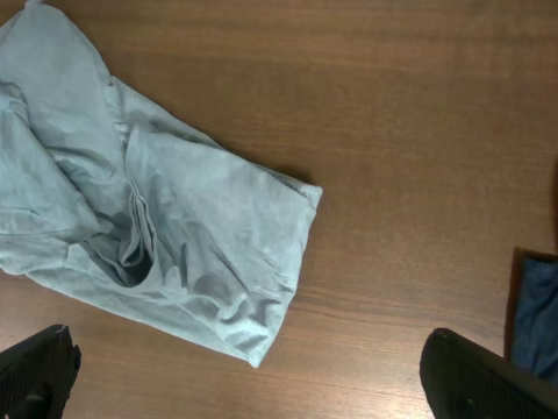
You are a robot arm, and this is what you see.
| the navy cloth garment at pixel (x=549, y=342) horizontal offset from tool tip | 11.8 inches to the right |
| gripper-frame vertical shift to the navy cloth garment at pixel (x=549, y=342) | 8.1 inches down |
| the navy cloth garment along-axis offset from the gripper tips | 8.4 inches |
